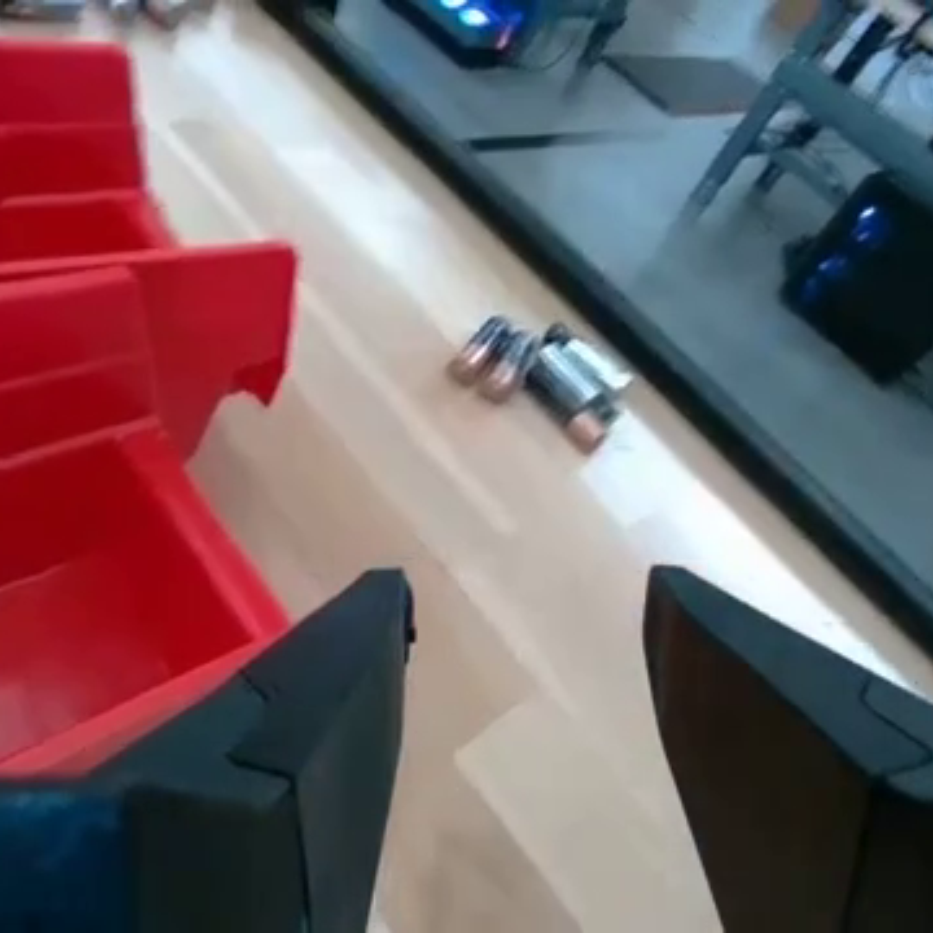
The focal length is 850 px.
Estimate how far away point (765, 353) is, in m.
2.53
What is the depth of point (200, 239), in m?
0.39
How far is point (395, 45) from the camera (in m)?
3.00
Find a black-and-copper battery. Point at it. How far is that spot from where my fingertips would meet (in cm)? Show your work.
Where the fingertips would meet: pixel (538, 603), depth ~ 10.9 cm
Black-and-copper battery: pixel (566, 390), depth ~ 40.4 cm
Ahead = object depth - fingertip depth = 40.4 - 10.9 = 29.5 cm
Right of the fingertips ~ 4.2 cm
Down from the fingertips ~ -5.2 cm
Total distance = sqrt(ahead**2 + right**2 + down**2) = sqrt(29.5**2 + 4.2**2 + (-5.2)**2) = 30.2 cm
